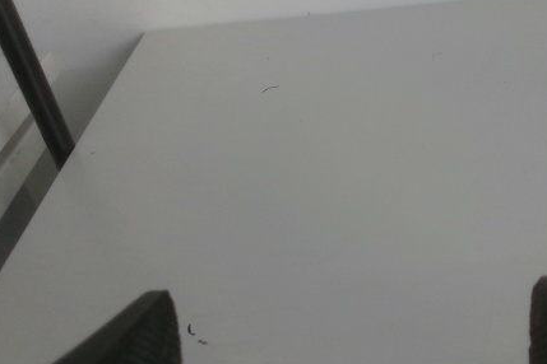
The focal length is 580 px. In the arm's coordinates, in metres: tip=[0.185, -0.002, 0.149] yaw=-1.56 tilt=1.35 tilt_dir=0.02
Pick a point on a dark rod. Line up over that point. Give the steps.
Dark rod: at (19, 57)
Spot straight below the gripper: below the picture
Error right in the picture: about -0.229 m
Error up in the picture: about 0.304 m
Picture right, in the arm's axes = (cos(yaw), sin(yaw)) = (cos(-1.56), sin(-1.56)) = (0.011, -1.000)
Picture up, in the arm's axes = (-sin(yaw), cos(yaw)) = (1.000, 0.011)
Move = error right * picture right + error up * picture up = -0.229 * (0.011, -1.000) + 0.304 * (1.000, 0.011) = (0.301, 0.232) m
Target = tip + move = (0.185, -0.002) + (0.301, 0.232) = (0.486, 0.230) m
Length of the move = sqrt(0.301^2 + 0.232^2) = 0.380 m
Already lined up (within 0.02 m)? 0.380 >= 0.02, so no
